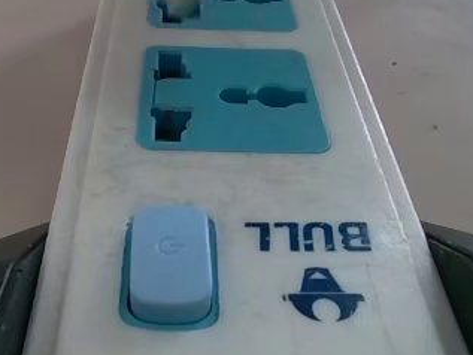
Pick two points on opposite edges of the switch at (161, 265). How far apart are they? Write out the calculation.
True span ≈ 1.1 cm
Edges: (129, 265), (212, 265)
Span in pixels = 212 - 129 = 83 px
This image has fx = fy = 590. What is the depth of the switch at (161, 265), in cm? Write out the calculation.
Depth = focal length * true span / span in pixels = 590 * 1.1 / 83 = 7.8 cm
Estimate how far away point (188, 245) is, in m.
0.081
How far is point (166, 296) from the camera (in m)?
0.074
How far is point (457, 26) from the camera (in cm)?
19.7
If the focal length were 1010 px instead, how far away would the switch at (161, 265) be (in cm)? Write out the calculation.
Depth = focal length * true span / span in pixels = 1010 * 1.1 / 83 = 13.4 cm
